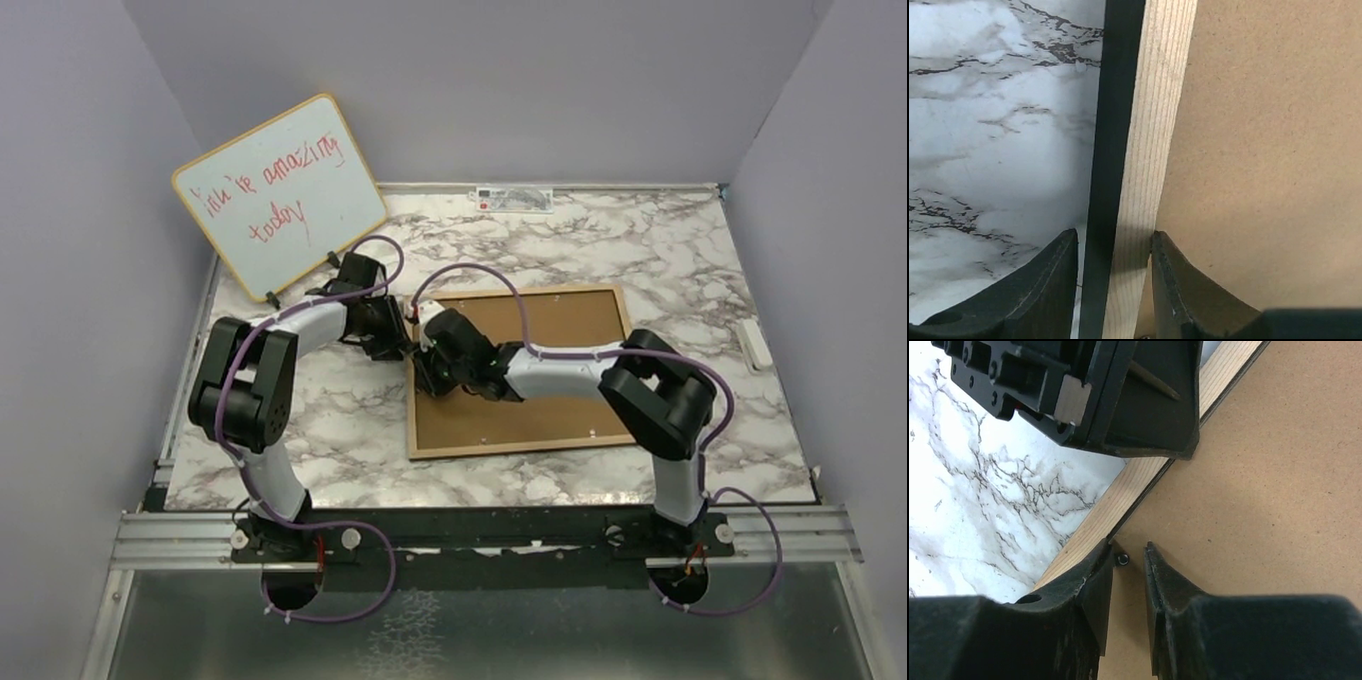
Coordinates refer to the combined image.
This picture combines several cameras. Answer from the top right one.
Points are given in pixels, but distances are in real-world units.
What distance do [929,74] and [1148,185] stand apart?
66mm

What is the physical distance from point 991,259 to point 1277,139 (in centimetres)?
11.6

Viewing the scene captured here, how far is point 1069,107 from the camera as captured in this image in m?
0.124

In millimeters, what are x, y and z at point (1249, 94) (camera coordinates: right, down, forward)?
(39, -26, 146)

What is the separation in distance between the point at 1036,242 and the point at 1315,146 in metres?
0.122

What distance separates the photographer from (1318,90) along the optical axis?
162 mm

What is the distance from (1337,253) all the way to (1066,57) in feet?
0.652

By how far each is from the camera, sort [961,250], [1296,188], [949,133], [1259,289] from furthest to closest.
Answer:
[1259,289] > [1296,188] > [961,250] > [949,133]

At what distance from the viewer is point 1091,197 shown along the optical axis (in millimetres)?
144

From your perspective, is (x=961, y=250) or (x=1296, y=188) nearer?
(x=961, y=250)

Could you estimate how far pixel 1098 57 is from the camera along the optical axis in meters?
0.120

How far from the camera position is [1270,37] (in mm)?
138

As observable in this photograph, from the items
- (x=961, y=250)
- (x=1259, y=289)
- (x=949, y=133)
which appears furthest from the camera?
(x=1259, y=289)

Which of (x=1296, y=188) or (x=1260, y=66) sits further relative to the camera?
(x=1296, y=188)

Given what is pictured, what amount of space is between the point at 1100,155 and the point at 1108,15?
42 millimetres

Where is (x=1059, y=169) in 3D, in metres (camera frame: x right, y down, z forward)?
(-0.024, 0.000, 0.134)

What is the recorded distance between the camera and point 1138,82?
4.31 inches

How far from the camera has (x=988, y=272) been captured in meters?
0.140

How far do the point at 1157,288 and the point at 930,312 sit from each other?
0.090 metres

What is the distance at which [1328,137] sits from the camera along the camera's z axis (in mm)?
180

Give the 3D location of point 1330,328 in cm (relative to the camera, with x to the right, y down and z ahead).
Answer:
(1.6, 1.3, 3.3)

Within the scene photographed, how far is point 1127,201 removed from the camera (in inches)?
4.98
